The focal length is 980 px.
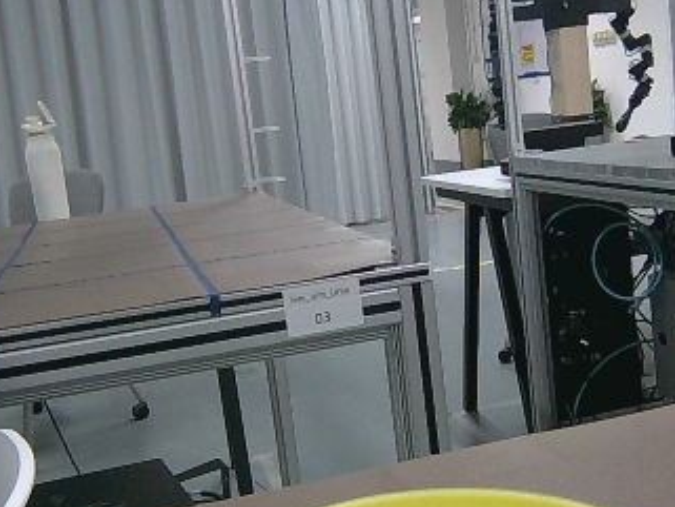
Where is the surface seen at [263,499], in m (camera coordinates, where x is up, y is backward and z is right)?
(-0.094, -0.374, -0.028)

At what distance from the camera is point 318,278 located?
1.00 m

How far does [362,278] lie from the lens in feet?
3.29

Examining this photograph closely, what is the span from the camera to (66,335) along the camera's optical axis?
3.082 feet

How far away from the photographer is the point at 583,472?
0.36 metres

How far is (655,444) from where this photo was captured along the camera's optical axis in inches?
14.83

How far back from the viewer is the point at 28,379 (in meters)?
0.93

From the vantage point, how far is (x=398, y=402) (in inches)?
40.94

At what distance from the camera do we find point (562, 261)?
7.687 ft

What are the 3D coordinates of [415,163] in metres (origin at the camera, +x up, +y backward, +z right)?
(0.095, -1.027, 0.082)

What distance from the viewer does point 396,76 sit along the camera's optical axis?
1.01m

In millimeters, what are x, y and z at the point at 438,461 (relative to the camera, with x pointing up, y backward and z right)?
(-83, -386, 40)
